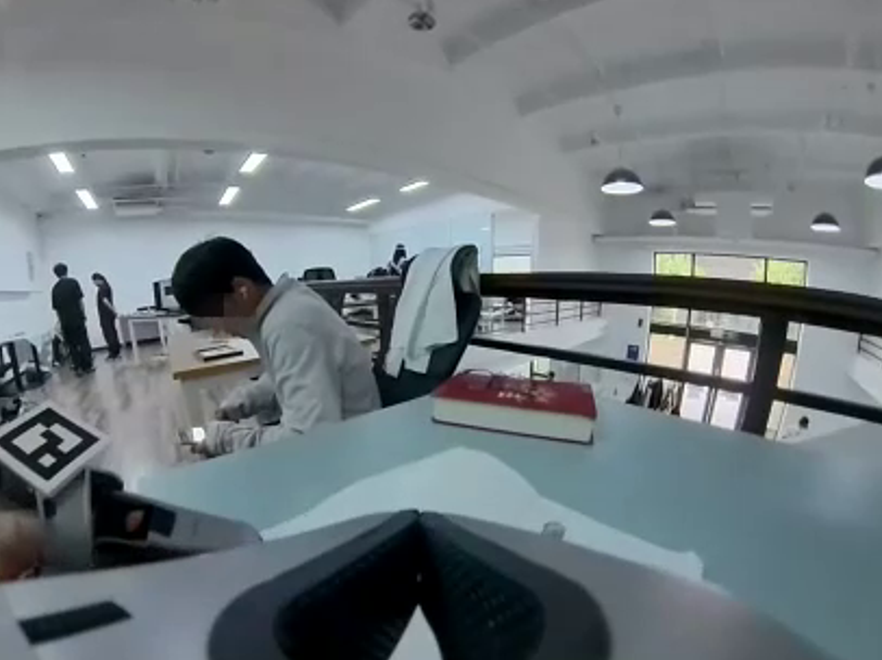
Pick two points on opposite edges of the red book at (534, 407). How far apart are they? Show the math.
Physical size ≈ 26.8 cm
Opposite edges: (437, 393), (596, 416)
Size in the image = √((596 − 437)² + (416 − 393)²) = 161 px
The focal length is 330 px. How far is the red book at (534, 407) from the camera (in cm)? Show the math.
Distance = focal length × physical size / size in the image = 330 × 26.8 / 161 = 54.9 cm
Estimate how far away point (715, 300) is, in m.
0.574
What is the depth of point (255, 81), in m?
2.059
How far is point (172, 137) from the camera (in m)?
1.792
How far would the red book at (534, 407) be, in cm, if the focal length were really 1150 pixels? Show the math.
Distance = focal length × physical size / size in the image = 1150 × 26.8 / 161 = 191.4 cm
